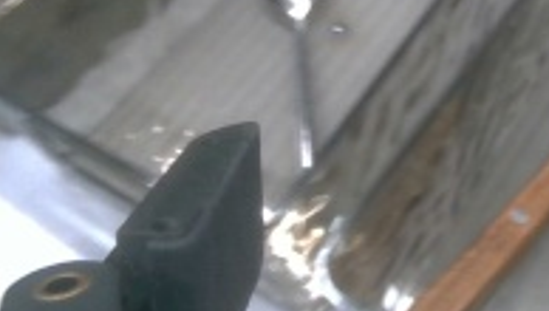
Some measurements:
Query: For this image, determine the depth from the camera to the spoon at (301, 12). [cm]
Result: About 31.2cm.
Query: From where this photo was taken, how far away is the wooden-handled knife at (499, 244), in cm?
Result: About 20.8cm.
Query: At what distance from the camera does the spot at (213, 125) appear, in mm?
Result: About 289mm.
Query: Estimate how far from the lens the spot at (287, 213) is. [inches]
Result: About 6.6in.
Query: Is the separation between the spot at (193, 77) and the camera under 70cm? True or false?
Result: True.
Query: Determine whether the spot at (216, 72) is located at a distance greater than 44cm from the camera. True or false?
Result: False.
